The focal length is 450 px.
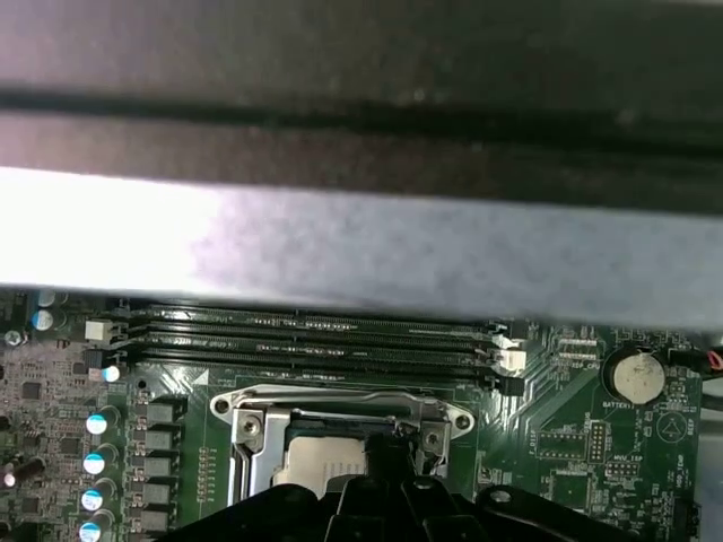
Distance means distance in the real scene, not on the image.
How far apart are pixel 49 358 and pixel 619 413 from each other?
0.229 m

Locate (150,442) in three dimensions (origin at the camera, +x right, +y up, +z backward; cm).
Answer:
(-8.0, -6.3, -16.9)

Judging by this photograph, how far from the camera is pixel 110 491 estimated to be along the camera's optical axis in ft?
0.570

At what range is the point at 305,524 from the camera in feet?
0.327

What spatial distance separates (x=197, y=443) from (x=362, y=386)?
69 mm

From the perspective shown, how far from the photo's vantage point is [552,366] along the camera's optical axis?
7.01 inches

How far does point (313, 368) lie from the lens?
0.175 meters

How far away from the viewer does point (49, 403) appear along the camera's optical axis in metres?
0.175

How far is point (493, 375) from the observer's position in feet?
0.550

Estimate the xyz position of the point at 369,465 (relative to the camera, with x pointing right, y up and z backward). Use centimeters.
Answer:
(0.3, -5.6, -13.2)

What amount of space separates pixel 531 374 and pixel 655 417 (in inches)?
2.14

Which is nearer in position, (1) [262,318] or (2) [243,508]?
(2) [243,508]

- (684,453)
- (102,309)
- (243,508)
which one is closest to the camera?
(243,508)

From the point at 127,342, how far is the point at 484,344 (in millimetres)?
136

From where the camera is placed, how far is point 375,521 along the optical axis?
3.56 inches

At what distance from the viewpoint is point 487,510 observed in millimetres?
105

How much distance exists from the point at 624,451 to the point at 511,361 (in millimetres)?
69

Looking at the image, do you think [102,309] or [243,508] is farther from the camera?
[102,309]

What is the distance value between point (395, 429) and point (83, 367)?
12.5 centimetres

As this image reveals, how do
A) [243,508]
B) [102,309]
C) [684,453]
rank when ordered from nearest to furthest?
1. [243,508]
2. [102,309]
3. [684,453]

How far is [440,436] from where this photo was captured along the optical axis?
17.3 cm

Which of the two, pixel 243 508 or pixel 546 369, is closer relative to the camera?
pixel 243 508

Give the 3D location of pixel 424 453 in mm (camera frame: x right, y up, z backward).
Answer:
(25, -67, -171)
